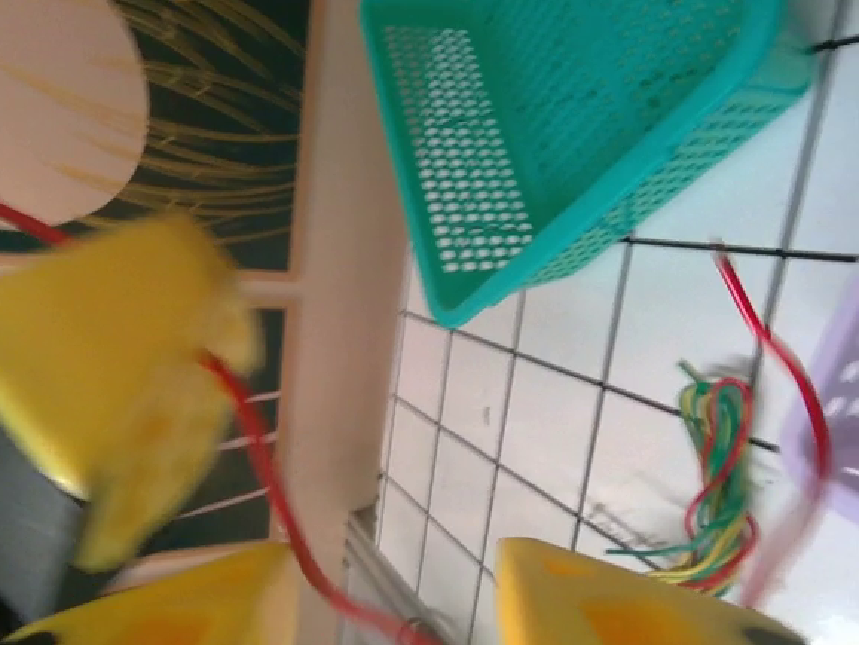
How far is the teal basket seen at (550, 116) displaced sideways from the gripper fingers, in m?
Estimate: 0.125 m to the right.
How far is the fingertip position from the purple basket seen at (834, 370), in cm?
Something like 20.2 cm.
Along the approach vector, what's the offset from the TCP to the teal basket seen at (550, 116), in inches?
Estimated 16.4 in.
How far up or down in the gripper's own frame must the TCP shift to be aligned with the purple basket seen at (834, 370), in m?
Move 0.027 m down.
